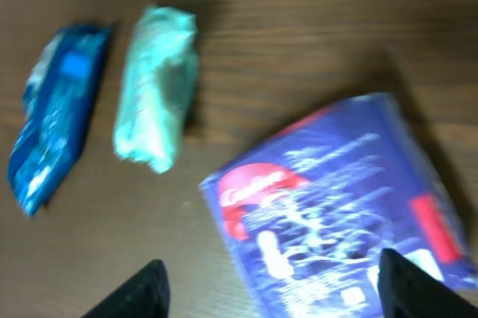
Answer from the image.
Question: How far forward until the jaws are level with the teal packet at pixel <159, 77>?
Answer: about 6.4 in

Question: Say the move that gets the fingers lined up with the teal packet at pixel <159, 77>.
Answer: left: 2.9 in, up: 1.1 in

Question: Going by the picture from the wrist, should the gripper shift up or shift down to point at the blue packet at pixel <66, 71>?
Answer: up

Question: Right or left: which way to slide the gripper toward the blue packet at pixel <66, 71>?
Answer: left

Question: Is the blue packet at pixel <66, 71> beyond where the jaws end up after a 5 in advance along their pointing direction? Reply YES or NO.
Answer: YES

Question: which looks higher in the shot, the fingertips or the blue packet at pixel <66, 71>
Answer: the blue packet at pixel <66, 71>

